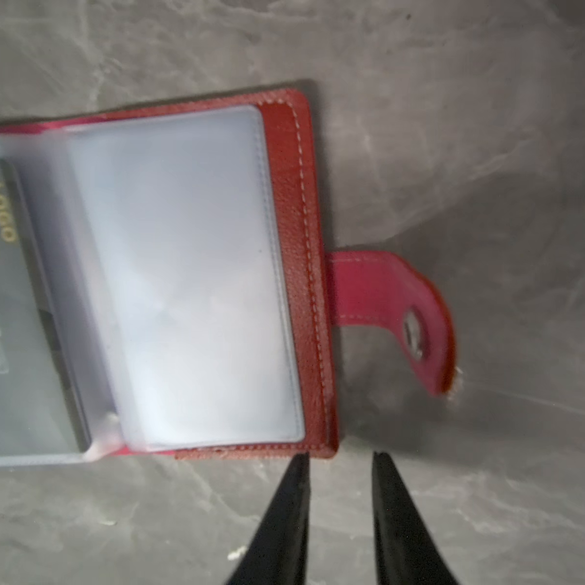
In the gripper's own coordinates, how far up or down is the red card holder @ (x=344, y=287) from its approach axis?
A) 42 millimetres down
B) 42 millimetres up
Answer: B)
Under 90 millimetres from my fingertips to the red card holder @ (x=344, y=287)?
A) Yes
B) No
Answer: A)
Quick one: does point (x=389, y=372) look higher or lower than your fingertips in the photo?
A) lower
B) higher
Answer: B)
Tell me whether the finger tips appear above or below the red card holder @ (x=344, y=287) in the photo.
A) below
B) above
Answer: A)
